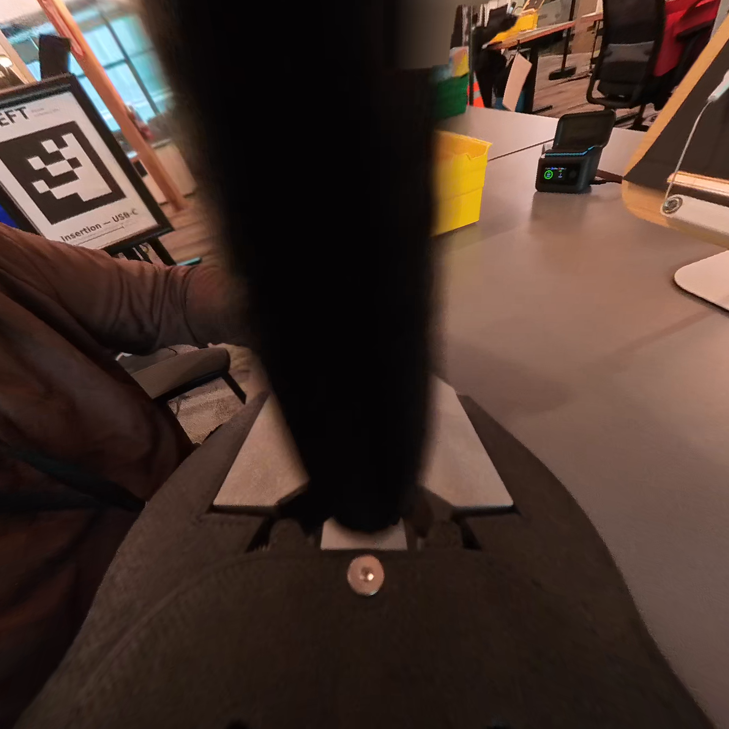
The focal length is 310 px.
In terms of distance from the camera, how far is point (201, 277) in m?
0.385

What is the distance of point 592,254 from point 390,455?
1.391 ft

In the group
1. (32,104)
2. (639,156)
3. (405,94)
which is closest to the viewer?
(405,94)

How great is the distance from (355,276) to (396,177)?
0.68 inches

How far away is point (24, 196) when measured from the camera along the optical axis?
600 millimetres

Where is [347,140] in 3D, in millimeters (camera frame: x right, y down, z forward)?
(-3, -35, 48)

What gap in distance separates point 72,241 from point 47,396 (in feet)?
1.832

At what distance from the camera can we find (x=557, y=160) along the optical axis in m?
0.464

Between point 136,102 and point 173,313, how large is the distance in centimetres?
644.2

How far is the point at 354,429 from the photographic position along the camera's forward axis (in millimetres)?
67

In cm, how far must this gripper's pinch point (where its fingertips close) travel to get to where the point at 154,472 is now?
33.0

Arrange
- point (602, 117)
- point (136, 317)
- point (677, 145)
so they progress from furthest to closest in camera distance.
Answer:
1. point (602, 117)
2. point (136, 317)
3. point (677, 145)

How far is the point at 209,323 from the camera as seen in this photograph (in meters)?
0.392

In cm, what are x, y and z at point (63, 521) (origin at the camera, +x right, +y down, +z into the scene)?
(-25.4, 13.3, 25.9)

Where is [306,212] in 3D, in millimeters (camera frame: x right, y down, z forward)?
(-10, -25, 51)

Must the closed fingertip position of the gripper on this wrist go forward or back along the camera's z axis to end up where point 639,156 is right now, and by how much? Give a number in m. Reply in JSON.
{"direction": "forward", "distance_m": 0.118}

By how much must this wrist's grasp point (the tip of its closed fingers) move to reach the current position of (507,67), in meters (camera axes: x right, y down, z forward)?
(1.592, -3.293, 3.252)

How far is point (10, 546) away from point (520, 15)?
17.447 feet

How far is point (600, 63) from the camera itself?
1.985m

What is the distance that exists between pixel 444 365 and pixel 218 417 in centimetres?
140.2

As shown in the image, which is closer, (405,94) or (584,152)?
(405,94)

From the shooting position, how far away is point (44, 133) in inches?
23.39

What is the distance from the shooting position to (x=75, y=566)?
0.252 meters

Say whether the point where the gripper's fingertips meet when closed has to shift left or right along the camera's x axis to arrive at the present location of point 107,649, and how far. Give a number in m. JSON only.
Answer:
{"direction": "left", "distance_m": 0.037}

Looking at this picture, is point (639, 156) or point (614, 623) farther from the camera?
point (639, 156)

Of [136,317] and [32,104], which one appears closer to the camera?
[136,317]

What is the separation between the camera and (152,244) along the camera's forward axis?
8.411 ft
